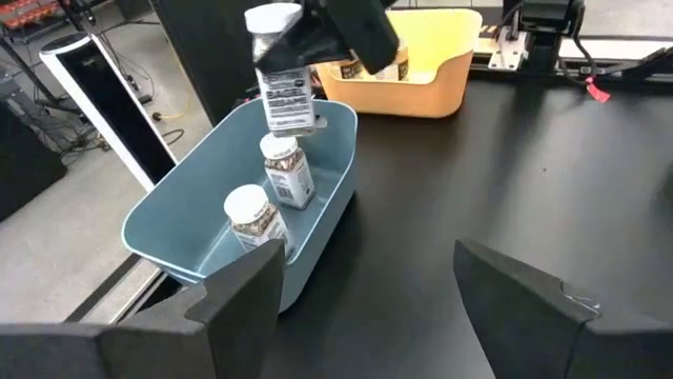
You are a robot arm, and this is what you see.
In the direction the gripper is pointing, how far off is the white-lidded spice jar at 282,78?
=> 0.200 m
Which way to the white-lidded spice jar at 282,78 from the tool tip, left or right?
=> left
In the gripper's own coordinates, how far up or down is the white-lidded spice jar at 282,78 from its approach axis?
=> 0.048 m up
